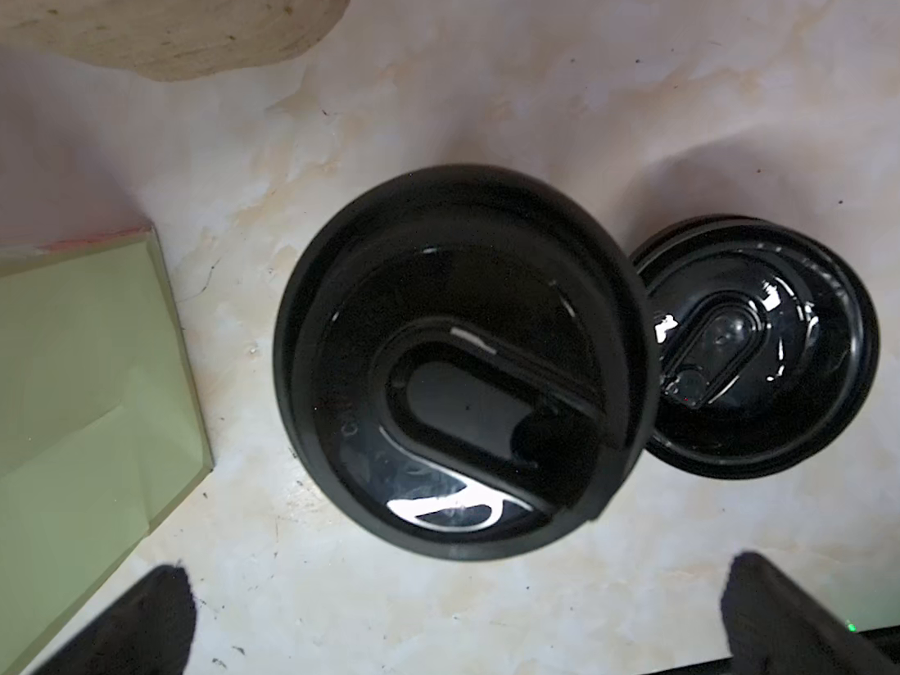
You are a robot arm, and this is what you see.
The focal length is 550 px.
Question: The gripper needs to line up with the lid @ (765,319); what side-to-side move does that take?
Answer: 117 mm to the right

